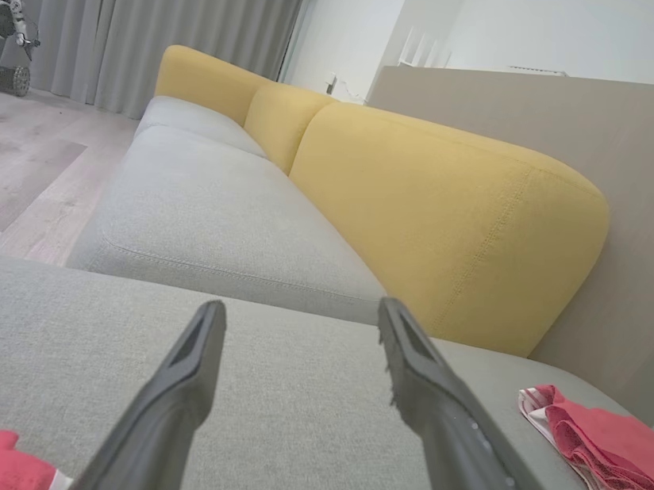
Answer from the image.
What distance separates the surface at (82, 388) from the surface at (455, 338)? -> ~65.0 centimetres
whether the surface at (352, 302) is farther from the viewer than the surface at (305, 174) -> No
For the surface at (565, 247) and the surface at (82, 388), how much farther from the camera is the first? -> ~48.1 centimetres
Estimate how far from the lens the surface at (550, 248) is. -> ~70.7 centimetres
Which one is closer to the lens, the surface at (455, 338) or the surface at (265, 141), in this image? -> The surface at (455, 338)
